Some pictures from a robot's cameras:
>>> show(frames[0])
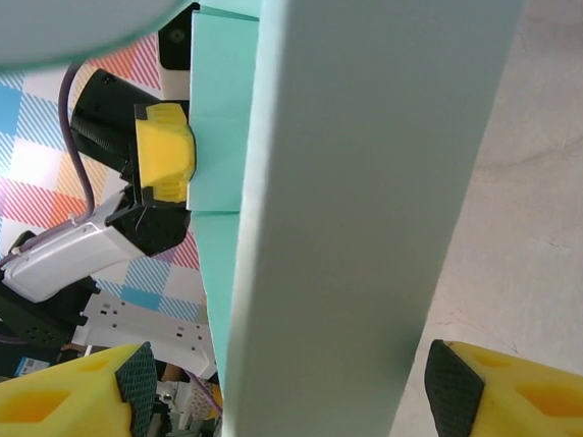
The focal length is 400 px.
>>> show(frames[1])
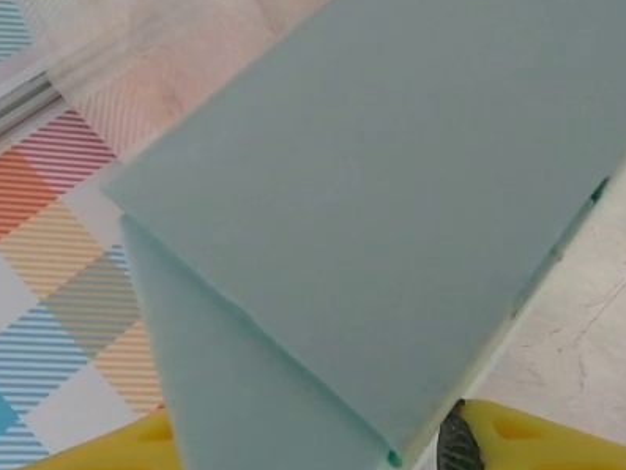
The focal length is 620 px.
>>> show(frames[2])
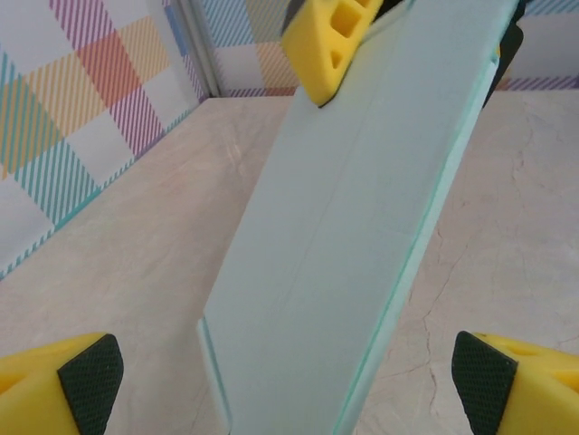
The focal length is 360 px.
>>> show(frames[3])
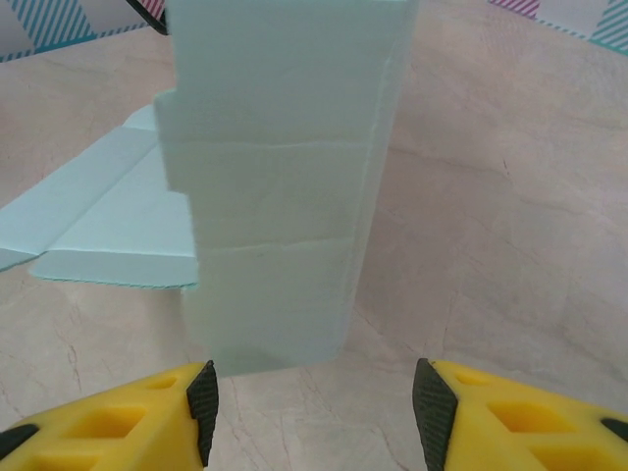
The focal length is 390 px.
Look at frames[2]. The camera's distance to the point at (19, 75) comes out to 17 inches.
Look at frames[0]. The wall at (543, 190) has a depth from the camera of 12 inches.
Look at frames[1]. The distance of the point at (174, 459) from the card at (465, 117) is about 2 inches.
